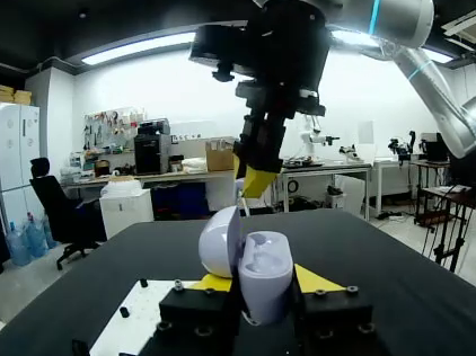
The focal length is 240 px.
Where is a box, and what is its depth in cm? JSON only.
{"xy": [219, 150], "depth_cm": 240.3}
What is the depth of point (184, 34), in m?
2.39
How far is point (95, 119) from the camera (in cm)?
285.0
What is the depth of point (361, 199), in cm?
275.7
